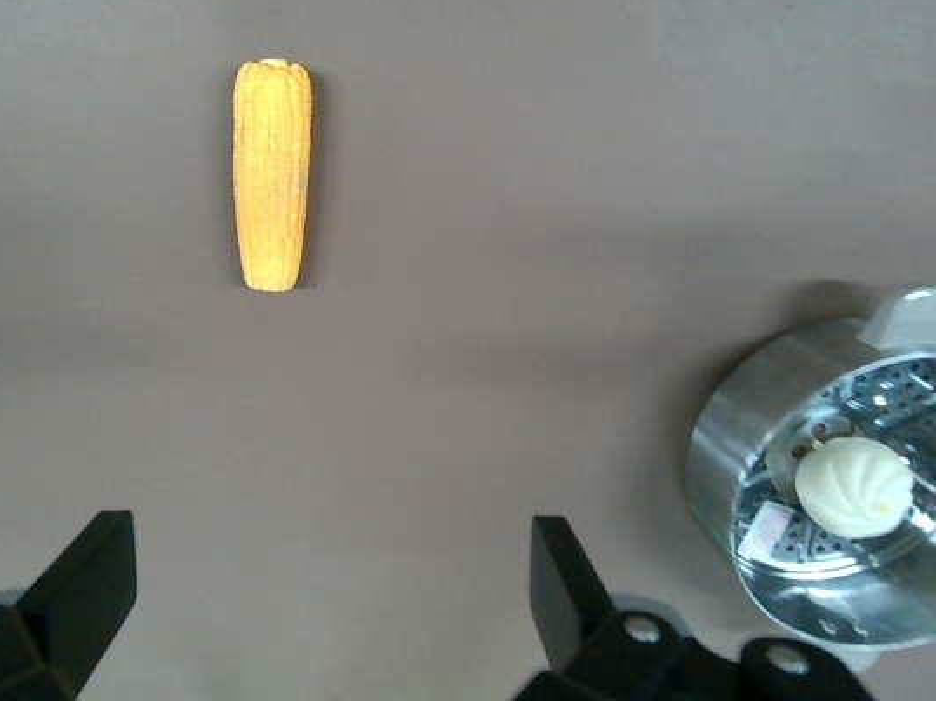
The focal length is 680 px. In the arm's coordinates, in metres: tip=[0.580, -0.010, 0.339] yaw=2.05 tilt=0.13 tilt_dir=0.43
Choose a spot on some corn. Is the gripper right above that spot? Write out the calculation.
Corn: pixel (272, 96)
Spot straight below the gripper: (366, 251)
Offset right in the image: about -0.058 m
Offset up in the image: about 0.110 m
Image right, in the arm's axes = (cos(yaw), sin(yaw)) = (cos(2.05), sin(2.05)) = (-0.461, 0.887)
Image up, in the arm's axes = (-sin(yaw), cos(yaw)) = (-0.887, -0.461)
Move = offset right * image right + offset up * image up = -0.058 * (-0.461, 0.887) + 0.110 * (-0.887, -0.461) = (-0.071, -0.102) m
Goal = tip + move = (0.580, -0.010) + (-0.071, -0.102) = (0.509, -0.112) m
Distance to move = sqrt((-0.071)^2 + (-0.102)^2) = 0.124 m
Lined up (within 0.02 m)? 0.124 >= 0.02, so no
